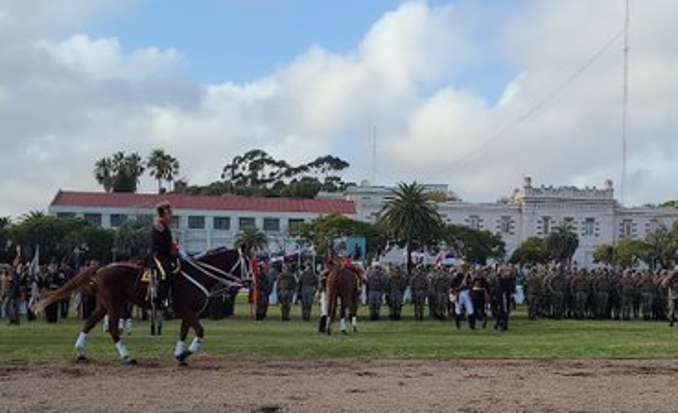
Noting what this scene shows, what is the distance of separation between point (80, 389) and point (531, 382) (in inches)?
261

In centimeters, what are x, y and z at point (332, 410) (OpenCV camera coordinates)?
(-8, 256, 1228)

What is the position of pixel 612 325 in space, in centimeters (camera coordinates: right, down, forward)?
(897, 389, 3177)

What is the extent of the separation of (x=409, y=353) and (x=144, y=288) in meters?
5.46

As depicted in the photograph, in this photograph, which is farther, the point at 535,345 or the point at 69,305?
the point at 69,305

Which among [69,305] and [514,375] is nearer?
[514,375]

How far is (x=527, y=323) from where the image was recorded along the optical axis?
32.7 metres

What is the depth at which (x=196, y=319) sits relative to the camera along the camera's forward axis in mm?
17365

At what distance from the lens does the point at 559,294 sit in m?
36.8

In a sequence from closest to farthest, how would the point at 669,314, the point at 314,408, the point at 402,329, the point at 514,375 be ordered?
the point at 314,408 → the point at 514,375 → the point at 402,329 → the point at 669,314

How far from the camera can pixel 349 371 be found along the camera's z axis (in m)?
16.2

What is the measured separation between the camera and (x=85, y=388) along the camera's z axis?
13903 mm

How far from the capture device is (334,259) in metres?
28.0

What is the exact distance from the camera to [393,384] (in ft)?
47.8

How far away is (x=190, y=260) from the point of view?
18085 mm

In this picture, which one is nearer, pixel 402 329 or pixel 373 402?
pixel 373 402

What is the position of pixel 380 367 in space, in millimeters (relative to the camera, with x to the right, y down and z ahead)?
(713, 2772, 16816)

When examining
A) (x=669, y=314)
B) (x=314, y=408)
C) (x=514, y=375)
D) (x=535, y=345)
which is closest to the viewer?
(x=314, y=408)

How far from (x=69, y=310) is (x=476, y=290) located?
1415 cm

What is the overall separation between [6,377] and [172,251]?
3750 millimetres

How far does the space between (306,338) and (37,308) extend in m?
7.33

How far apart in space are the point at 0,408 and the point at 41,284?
2008cm

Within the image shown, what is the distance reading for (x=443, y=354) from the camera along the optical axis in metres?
19.4
